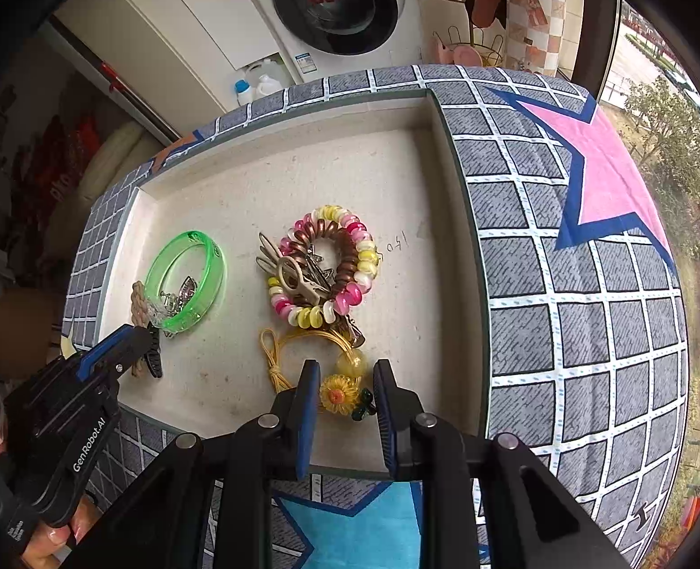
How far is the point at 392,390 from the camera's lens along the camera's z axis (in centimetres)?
9.7

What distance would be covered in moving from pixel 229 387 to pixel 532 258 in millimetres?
190

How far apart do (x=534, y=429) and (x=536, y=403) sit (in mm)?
14

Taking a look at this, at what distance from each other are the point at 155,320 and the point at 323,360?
119 mm

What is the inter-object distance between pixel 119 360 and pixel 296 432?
13.1cm

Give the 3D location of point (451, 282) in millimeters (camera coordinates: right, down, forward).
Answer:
(51, -1, 132)

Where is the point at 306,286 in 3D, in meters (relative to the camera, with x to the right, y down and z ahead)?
(-0.020, 0.001, 0.127)

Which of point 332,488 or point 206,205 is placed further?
point 206,205

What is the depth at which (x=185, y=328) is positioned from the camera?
15.8 centimetres

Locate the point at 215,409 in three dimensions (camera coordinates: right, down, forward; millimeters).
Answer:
(-85, 78, 146)

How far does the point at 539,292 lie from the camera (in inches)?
4.67

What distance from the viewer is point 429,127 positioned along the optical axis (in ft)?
0.534

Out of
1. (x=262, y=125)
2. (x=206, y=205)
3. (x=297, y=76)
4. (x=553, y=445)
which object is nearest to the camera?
(x=553, y=445)

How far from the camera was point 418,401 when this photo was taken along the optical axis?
0.090m

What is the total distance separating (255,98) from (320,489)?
131.3cm

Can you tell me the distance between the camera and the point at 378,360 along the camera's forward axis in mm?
120

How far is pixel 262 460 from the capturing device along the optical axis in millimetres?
59

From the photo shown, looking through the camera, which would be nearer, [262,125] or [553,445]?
[553,445]

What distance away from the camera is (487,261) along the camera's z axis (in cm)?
13.3

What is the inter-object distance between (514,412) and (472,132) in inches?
7.05

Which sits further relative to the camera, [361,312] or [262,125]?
[262,125]

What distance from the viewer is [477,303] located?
0.104 metres

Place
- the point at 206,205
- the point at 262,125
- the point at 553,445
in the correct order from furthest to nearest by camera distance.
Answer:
the point at 206,205
the point at 262,125
the point at 553,445
